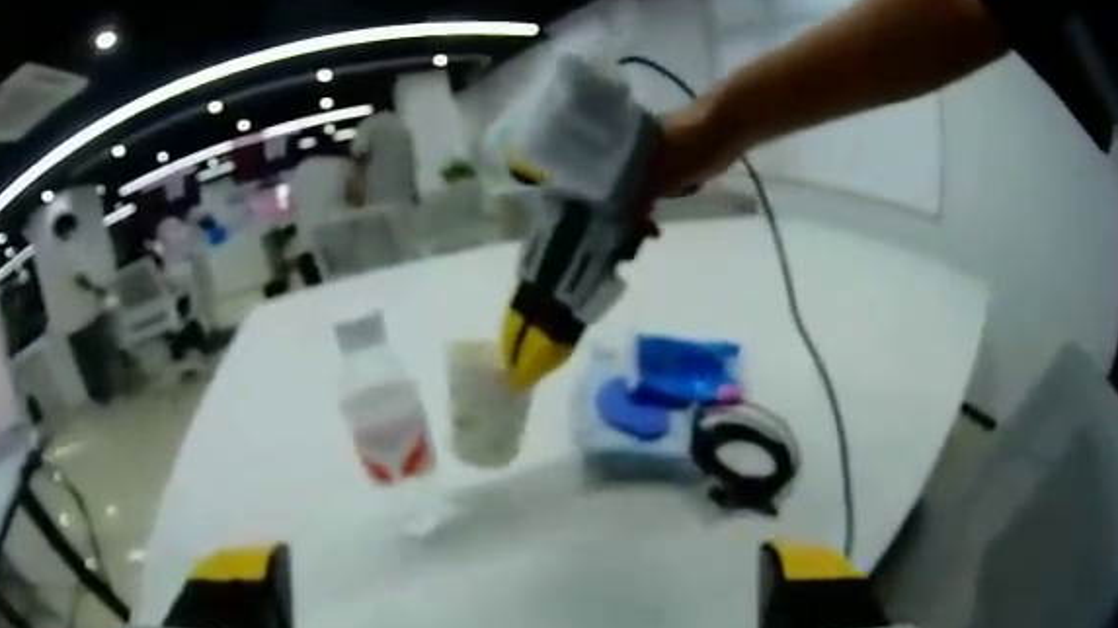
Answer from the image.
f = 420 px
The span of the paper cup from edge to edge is 0.055 m.
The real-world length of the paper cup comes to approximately 0.094 m.
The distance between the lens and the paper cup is 0.284 m.
